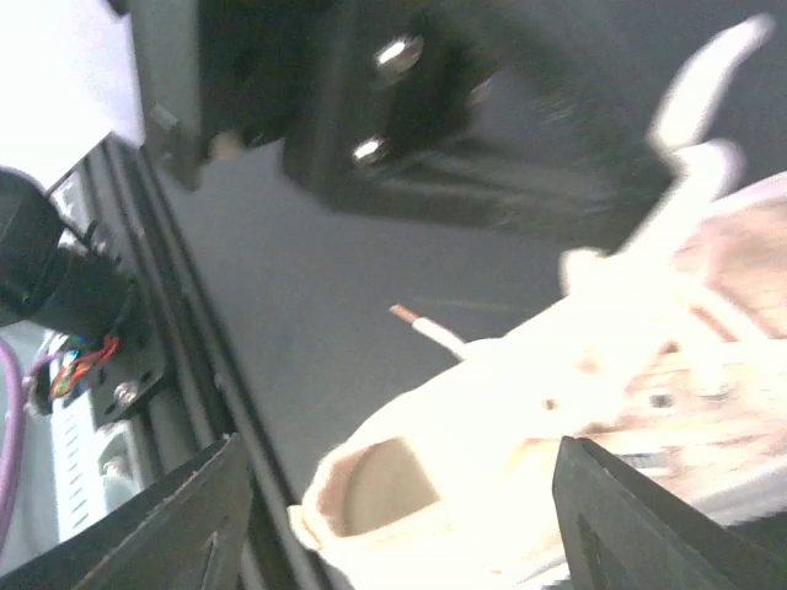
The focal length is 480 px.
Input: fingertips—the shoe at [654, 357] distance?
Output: ~10.6 centimeters.
